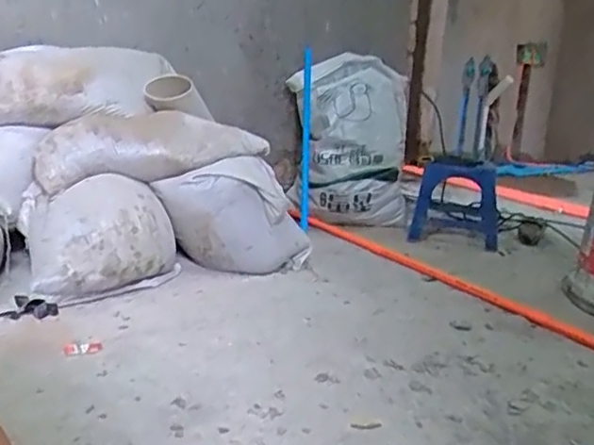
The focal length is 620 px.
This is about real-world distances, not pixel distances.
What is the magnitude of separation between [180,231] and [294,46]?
2.569 ft

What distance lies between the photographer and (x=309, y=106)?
5.745ft

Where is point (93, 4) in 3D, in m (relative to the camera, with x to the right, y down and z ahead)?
(-0.498, -0.535, 1.527)

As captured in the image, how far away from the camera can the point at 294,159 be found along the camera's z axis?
1867 millimetres

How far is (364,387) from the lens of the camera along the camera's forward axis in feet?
3.272

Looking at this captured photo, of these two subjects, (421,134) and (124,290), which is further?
(421,134)

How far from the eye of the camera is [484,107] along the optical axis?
2811 millimetres

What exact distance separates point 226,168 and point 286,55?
703 mm

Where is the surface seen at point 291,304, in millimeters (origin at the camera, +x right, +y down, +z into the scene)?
(-11, 170, 1286)

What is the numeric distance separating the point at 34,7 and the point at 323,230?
36.87 inches

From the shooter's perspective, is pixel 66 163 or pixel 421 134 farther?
pixel 421 134

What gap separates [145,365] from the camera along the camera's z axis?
1006 mm

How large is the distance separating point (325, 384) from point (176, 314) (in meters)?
0.354

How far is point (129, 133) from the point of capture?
4.329ft

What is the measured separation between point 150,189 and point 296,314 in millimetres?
409

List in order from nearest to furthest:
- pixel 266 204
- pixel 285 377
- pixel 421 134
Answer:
pixel 285 377 → pixel 266 204 → pixel 421 134

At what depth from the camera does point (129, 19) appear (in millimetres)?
1580

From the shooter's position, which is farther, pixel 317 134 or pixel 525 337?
pixel 317 134

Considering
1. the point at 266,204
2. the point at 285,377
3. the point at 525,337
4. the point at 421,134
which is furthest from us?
the point at 421,134

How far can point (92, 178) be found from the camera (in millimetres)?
1287

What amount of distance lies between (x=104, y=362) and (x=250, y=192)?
1.592 feet

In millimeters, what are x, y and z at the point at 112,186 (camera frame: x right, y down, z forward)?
(-381, -75, 1287)

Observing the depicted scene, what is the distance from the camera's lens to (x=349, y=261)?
1.535 m
